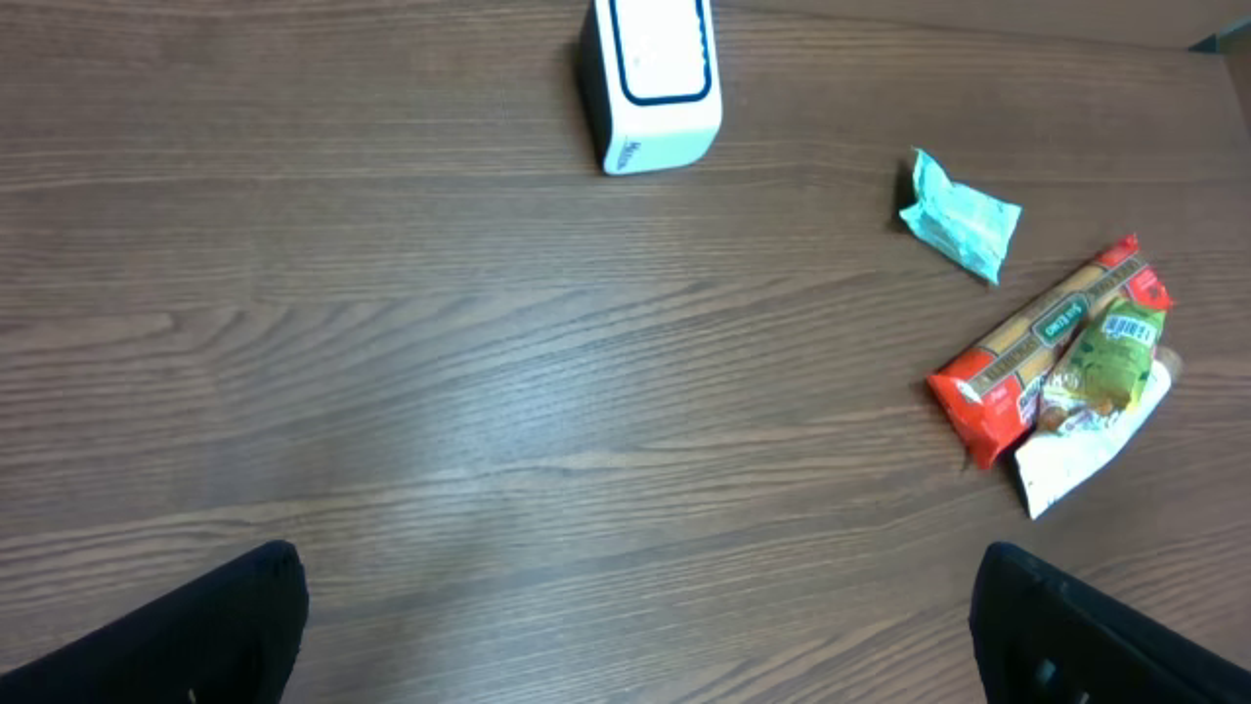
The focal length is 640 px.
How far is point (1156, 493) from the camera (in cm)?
60.9
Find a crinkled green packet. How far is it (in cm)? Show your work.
Position in the image: (958, 218)
Edge pixels: (938, 250), (972, 190)
Apparent size = √((972 − 938)² + (250 − 190)²) = 69 px
True size ≈ 6.3 cm
Depth = focal length × true size ÷ apparent size = 640 × 6.3 ÷ 69 = 58.4 cm
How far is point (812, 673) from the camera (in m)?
0.469
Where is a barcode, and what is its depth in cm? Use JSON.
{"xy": [1122, 325], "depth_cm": 53.8}
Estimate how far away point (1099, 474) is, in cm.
59.2
